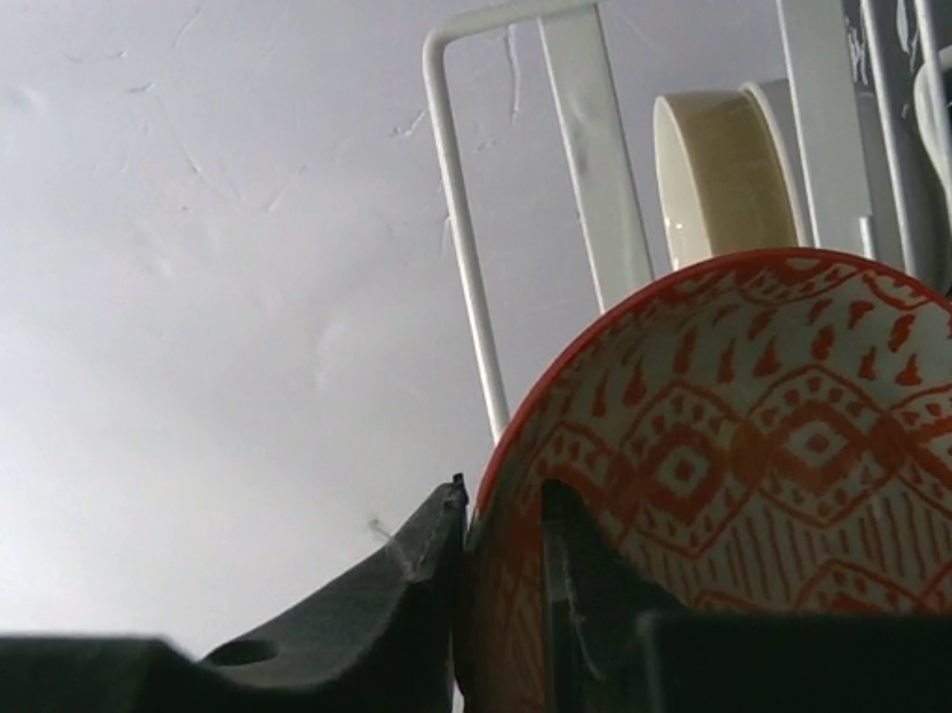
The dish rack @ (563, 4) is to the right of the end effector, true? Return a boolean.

True

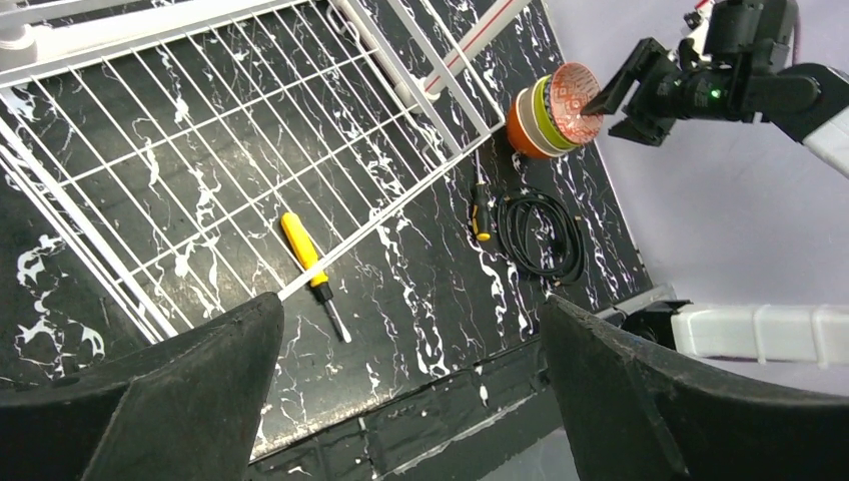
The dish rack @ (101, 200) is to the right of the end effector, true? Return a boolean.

False

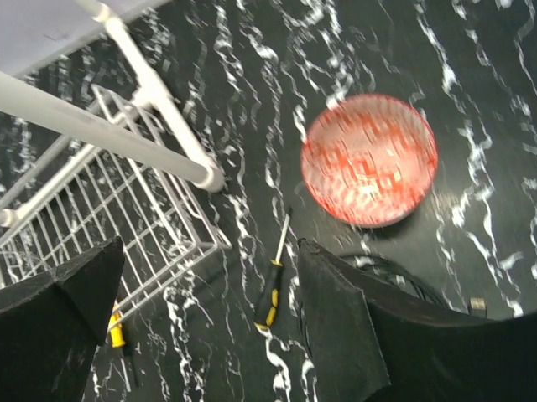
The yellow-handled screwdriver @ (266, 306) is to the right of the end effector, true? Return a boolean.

True

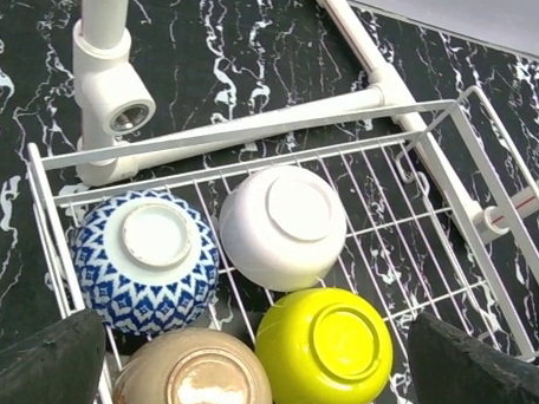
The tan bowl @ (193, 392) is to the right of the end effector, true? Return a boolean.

False

